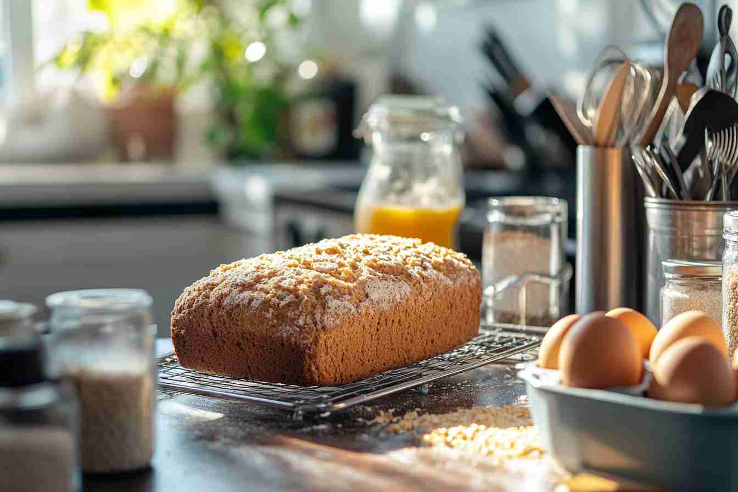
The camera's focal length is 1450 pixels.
Planning a pinch grasp on the glass shaker at (108, 373): how wide is it (mm)? 60 mm
Planning a pinch grasp on the metal container at (606, 229): how wide is it (mm)? 54 mm
Planning a pinch grasp on the glass jar of orange juice at (412, 169): how wide is it (mm)? 93 mm
Planning a pinch grasp on the loaf of bread at (328, 309): how wide is it (mm)? 108 mm
size check: the loaf of bread at (328, 309) or the glass shaker at (108, 373), which wins? the loaf of bread
Find the distance between the loaf of bread at (328, 309) and the camera. I need it in mm. 1068 mm
